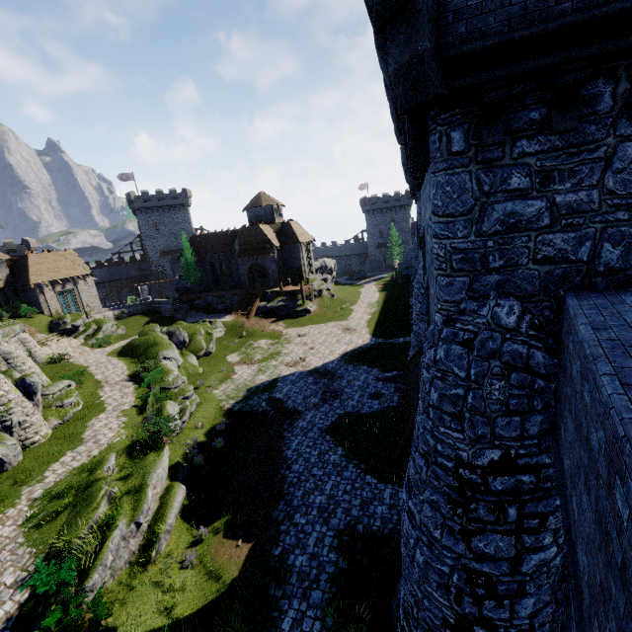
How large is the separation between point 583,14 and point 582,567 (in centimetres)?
680

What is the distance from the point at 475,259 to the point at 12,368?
83.0ft

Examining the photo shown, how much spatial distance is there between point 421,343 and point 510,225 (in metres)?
9.62

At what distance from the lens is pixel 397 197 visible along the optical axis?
69812 mm

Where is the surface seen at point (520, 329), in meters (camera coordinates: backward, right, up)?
(-5.87, 3.81, -0.25)

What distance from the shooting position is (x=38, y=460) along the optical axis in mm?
16328

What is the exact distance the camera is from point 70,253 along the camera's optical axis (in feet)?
141

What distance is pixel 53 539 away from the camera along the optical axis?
38.5ft

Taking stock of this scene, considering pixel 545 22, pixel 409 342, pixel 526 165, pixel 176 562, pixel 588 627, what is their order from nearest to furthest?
pixel 588 627 → pixel 545 22 → pixel 526 165 → pixel 176 562 → pixel 409 342

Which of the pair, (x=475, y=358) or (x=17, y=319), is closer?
(x=475, y=358)

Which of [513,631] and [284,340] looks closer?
[513,631]

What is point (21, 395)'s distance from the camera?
57.9 feet

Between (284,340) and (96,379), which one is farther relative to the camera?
(284,340)

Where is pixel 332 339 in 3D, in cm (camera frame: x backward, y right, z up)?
(-3403, 175, -250)

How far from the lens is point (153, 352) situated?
1083 inches

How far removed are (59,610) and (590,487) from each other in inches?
564

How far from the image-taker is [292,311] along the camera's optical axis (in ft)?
139

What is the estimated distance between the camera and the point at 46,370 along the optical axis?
2614cm

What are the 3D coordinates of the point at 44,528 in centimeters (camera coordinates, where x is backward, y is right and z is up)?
(-1220, -1047, -822)

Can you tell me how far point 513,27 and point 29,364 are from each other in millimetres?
27956

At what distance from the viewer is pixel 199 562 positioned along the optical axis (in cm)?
1252

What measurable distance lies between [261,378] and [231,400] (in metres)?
3.57

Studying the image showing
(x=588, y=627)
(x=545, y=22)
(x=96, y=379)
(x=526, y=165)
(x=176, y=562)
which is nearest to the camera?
(x=588, y=627)
